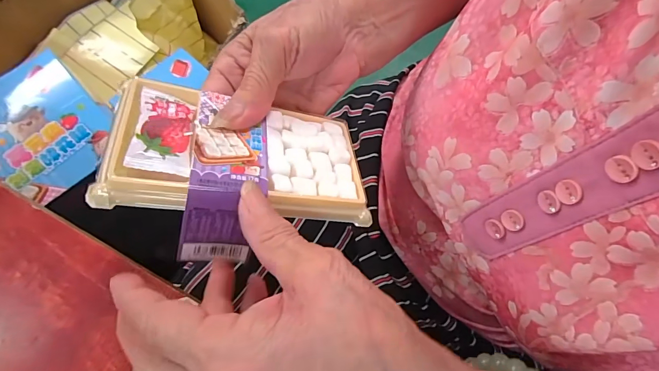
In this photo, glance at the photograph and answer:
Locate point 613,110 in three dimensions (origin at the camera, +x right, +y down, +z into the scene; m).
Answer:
(0.127, -0.034, 0.167)

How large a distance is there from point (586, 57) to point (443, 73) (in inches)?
3.33

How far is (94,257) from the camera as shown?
0.231 metres

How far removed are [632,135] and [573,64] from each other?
4.2cm

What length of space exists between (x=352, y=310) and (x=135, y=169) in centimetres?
11.6

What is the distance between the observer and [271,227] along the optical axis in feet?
0.549

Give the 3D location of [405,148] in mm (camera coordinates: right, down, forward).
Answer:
(57, -28, 280)

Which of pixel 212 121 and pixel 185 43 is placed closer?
pixel 212 121

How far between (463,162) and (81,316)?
250mm

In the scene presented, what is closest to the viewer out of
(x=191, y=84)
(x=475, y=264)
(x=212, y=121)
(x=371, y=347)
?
(x=371, y=347)

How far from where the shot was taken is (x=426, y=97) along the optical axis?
10.19 inches

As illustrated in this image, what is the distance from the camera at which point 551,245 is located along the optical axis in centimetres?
20.8

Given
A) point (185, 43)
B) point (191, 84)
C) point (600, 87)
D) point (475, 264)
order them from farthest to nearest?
1. point (185, 43)
2. point (191, 84)
3. point (475, 264)
4. point (600, 87)

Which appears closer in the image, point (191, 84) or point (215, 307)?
point (215, 307)

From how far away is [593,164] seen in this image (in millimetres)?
179

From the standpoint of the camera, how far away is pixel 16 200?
235 millimetres

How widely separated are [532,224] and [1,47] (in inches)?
40.40

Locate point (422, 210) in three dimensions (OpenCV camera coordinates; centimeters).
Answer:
(7.6, 2.1, 30.1)

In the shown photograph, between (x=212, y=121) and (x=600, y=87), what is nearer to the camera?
(x=600, y=87)

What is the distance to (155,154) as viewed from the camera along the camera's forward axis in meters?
0.179

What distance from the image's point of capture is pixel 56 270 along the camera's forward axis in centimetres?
22.8

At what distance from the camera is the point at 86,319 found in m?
0.221

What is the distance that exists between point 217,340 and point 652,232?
7.52 inches
